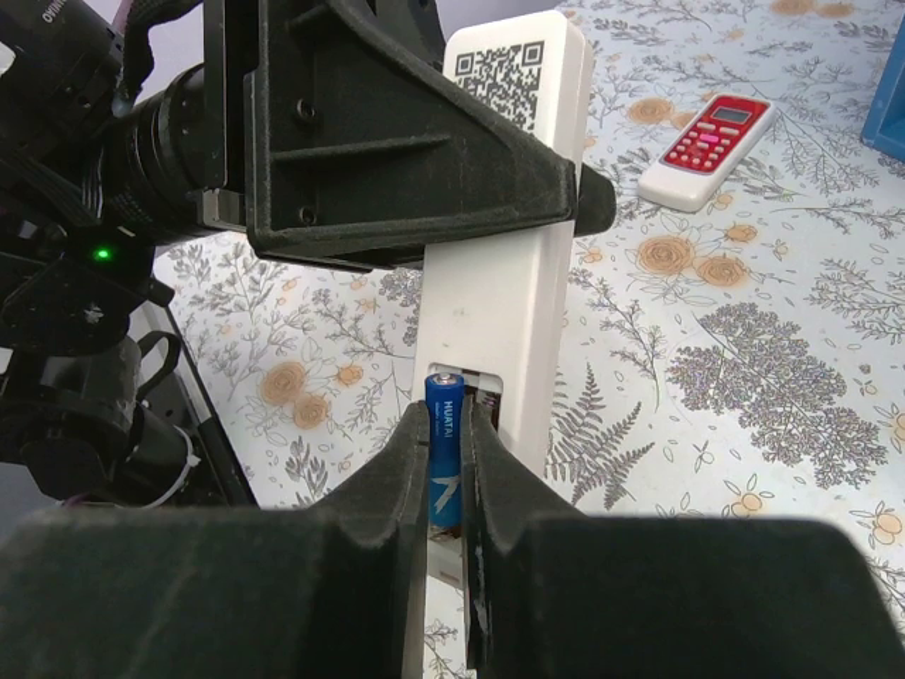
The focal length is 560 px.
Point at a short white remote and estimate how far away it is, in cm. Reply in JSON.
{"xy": [721, 135], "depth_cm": 43.9}
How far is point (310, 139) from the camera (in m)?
0.156
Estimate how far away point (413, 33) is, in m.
0.179
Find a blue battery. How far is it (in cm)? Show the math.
Position in the image: (444, 389)
Edges: (445, 374), (445, 528)
Apparent size = 528 - 374 = 154 px
Real size ≈ 4.0 cm
Depth = focal length · real size / apparent size = 560 · 4.0 / 154 = 14.5 cm
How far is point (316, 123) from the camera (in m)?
0.156
